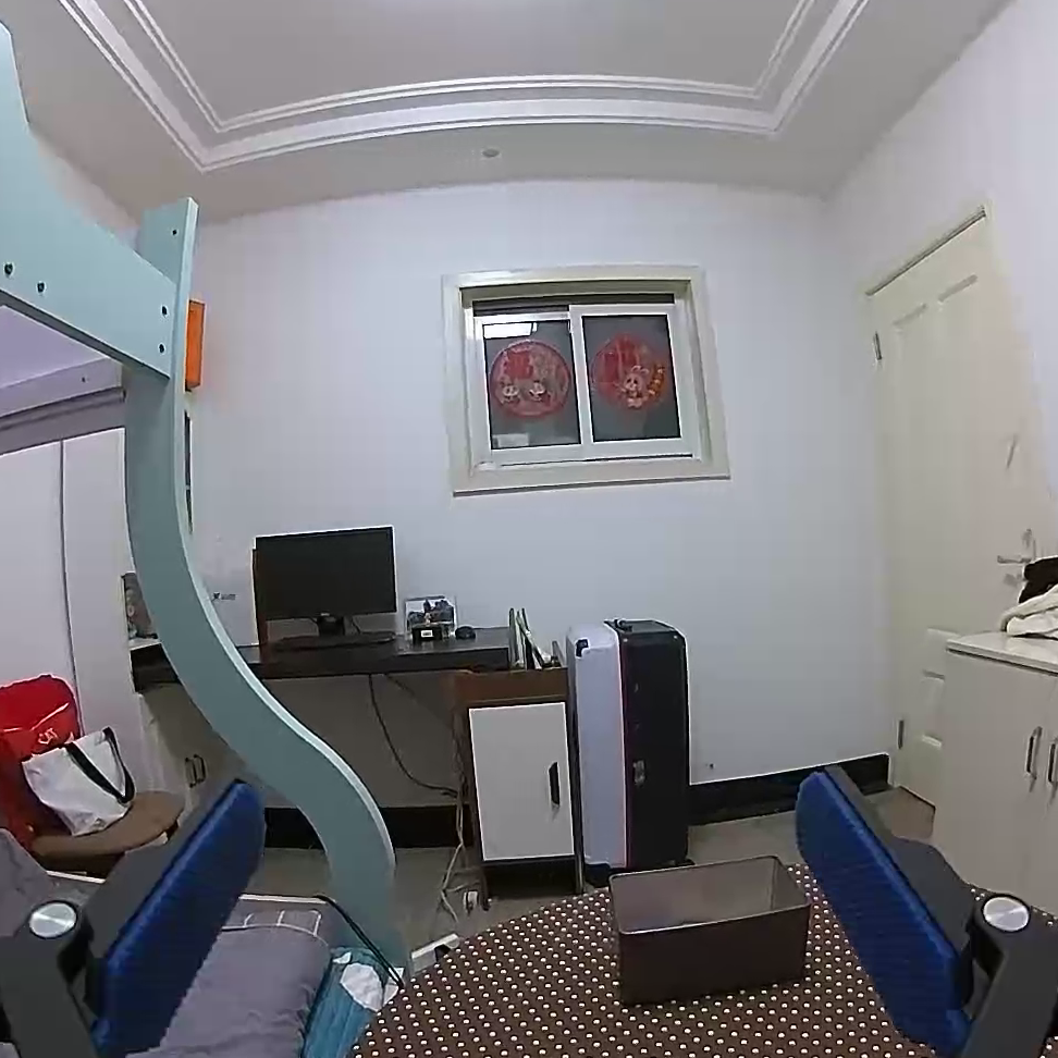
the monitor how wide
0.9ft
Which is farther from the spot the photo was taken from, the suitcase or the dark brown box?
the suitcase
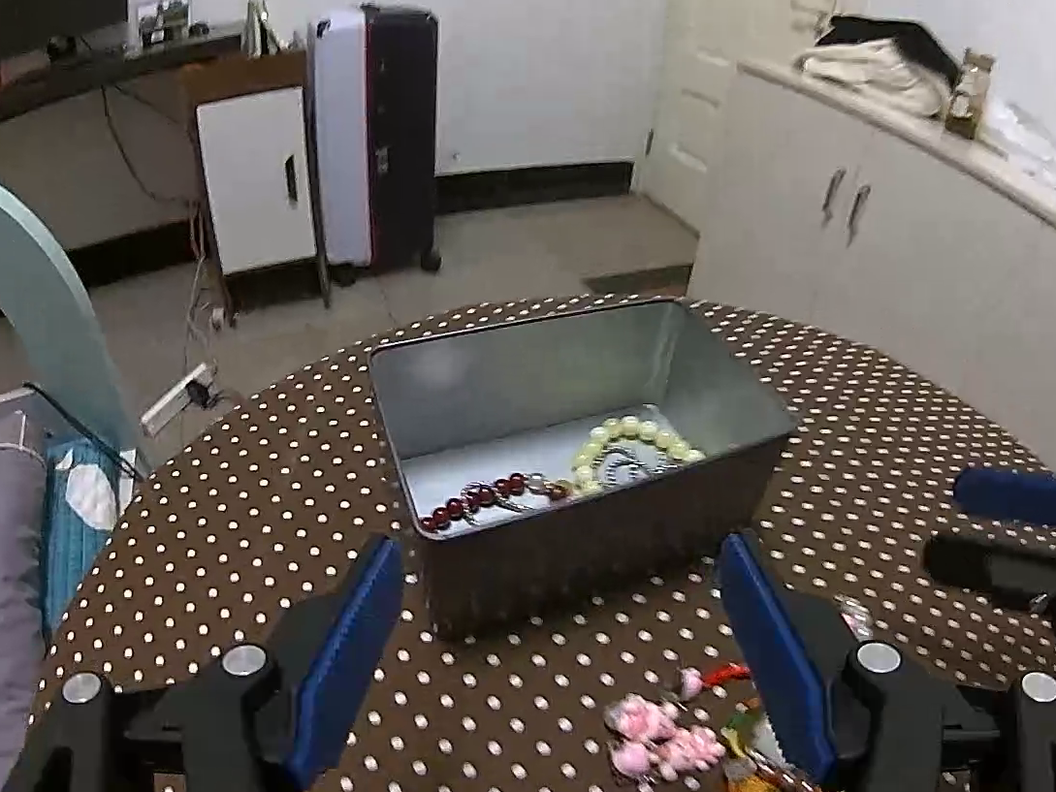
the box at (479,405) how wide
0.4ft
